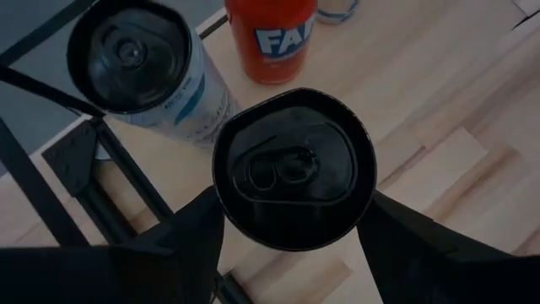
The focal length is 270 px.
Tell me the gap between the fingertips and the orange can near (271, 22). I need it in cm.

About 11.6 cm straight-line.

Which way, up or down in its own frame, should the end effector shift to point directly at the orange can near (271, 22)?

For pointing at the orange can near (271, 22), the required vertical shift in the end effector's frame is up.

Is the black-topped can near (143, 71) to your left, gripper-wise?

yes

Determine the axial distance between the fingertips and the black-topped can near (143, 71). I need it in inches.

It's 0.9 in.

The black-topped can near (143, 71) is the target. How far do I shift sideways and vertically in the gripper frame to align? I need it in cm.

It's 6.5 cm to the left and 4.9 cm up in the gripper's frame.

